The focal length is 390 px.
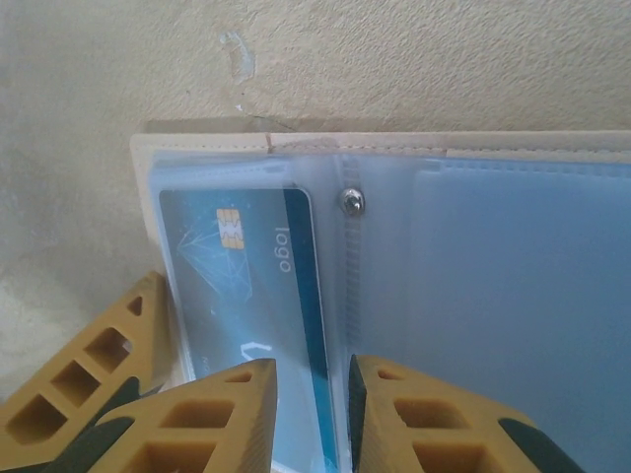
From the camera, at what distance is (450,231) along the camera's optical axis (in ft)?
0.267

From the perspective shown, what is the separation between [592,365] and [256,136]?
9.3cm

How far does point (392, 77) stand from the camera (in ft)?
0.275

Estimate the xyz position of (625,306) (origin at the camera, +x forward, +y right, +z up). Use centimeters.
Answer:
(6.8, 5.6, -1.3)

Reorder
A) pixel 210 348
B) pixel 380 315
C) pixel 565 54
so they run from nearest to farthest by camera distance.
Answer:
1. pixel 565 54
2. pixel 380 315
3. pixel 210 348

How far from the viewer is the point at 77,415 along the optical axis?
0.101 m

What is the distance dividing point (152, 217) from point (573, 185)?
0.419 feet

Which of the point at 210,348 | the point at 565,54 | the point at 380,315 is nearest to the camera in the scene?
the point at 565,54

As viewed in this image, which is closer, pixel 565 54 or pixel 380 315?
pixel 565 54

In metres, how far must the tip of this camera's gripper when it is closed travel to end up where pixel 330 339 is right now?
0.012

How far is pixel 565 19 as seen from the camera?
0.066m

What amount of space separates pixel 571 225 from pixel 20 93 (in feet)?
0.697

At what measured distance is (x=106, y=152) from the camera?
0.147m

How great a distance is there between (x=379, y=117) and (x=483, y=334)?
53mm

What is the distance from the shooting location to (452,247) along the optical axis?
0.082 m

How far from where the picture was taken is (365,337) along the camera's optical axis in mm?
102

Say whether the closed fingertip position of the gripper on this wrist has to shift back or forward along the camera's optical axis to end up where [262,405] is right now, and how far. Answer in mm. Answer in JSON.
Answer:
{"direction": "back", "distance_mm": 22}

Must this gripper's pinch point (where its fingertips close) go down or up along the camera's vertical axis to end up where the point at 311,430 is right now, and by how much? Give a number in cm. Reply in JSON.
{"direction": "down", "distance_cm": 2.5}

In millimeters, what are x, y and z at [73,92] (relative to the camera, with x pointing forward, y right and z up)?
(149, -93, 55)

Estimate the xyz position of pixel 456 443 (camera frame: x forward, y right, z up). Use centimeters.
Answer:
(5.9, 2.2, -3.2)

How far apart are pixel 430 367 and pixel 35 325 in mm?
239

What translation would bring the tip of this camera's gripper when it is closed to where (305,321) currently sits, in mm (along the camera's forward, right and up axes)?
(10, -3, 11)

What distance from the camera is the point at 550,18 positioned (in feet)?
0.219

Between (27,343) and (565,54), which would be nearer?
(565,54)

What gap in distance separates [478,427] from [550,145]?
0.168ft

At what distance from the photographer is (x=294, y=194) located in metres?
0.092

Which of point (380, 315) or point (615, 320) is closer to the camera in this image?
point (615, 320)
